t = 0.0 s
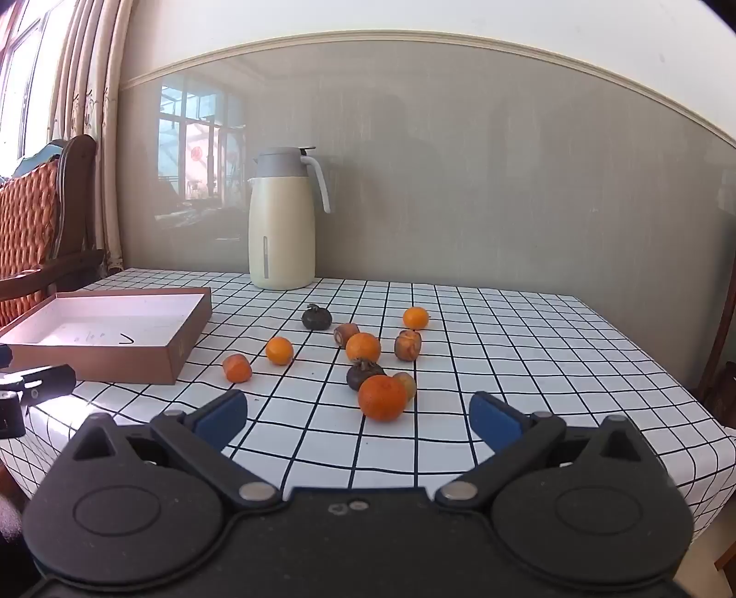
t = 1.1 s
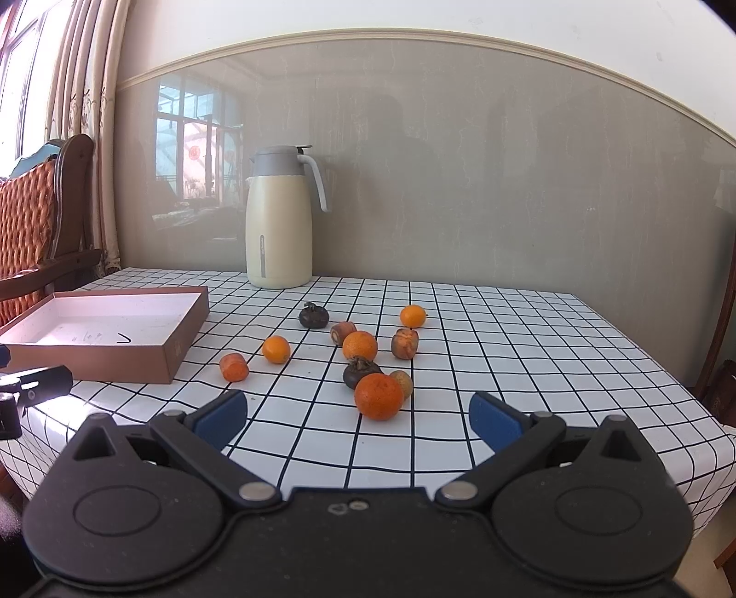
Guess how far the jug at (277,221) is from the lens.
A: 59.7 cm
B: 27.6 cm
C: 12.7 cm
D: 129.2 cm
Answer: A
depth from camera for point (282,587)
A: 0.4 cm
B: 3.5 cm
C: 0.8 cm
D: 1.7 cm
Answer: B
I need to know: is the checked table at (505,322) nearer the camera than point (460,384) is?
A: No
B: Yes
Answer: A
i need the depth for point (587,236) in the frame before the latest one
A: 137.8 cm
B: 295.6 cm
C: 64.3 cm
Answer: C
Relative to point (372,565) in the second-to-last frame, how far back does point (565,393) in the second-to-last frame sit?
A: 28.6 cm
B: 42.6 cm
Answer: A
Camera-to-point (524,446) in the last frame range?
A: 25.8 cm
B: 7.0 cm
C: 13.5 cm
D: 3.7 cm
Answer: B
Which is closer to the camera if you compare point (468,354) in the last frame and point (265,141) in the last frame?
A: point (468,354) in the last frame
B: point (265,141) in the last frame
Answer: A
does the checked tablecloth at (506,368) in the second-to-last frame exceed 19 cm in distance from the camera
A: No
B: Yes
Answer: B
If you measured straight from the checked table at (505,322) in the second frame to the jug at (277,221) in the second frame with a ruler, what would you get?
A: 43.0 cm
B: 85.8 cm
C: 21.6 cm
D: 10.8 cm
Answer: A
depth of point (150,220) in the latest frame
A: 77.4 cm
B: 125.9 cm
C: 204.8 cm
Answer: A
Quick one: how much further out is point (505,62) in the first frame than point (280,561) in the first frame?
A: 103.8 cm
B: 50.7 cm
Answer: B
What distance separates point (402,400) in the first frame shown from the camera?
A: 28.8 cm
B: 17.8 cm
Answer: A
